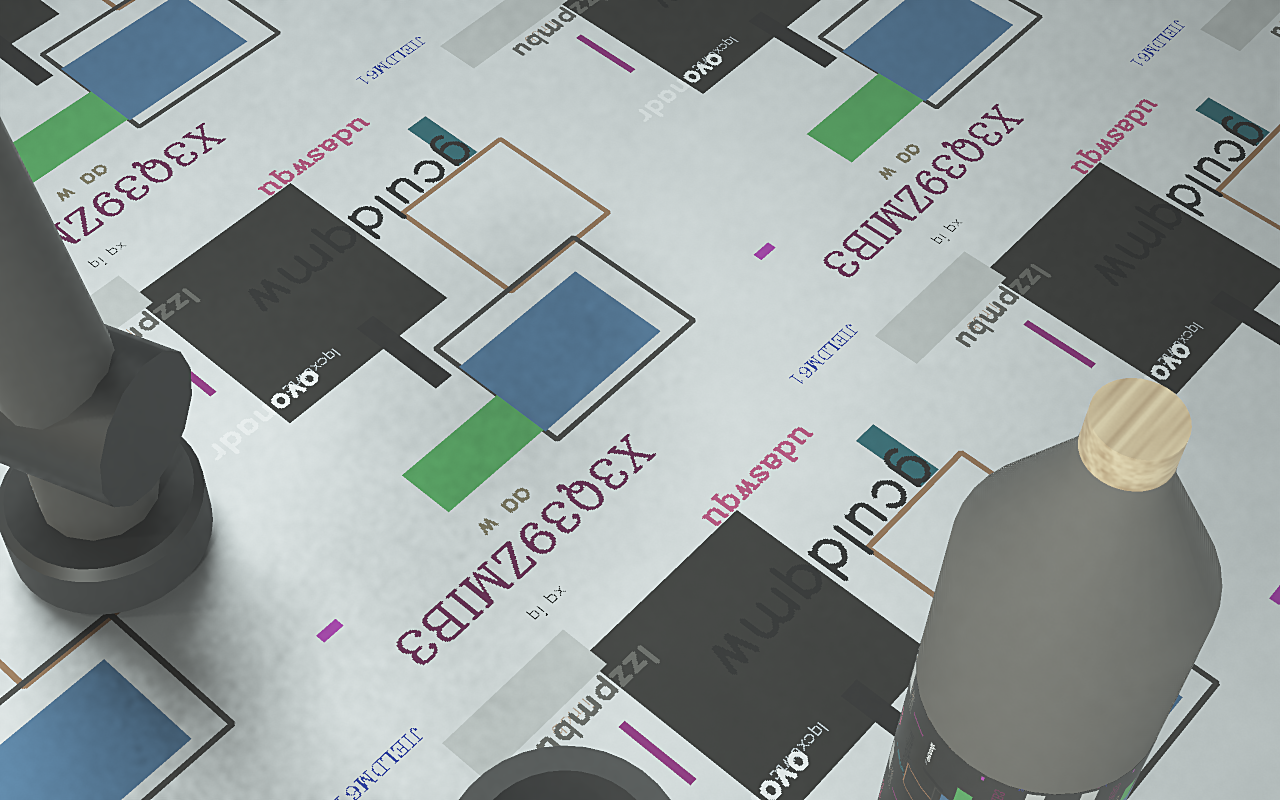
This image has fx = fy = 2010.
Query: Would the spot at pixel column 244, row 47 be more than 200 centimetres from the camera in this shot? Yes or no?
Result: No
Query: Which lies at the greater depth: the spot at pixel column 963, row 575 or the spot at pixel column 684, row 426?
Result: spot at pixel column 684, row 426
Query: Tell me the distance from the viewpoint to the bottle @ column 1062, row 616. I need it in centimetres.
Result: 61.8
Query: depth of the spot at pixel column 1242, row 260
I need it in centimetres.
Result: 104.3
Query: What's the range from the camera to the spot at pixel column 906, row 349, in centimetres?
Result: 100.1
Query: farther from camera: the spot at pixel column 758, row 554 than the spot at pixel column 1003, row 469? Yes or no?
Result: Yes
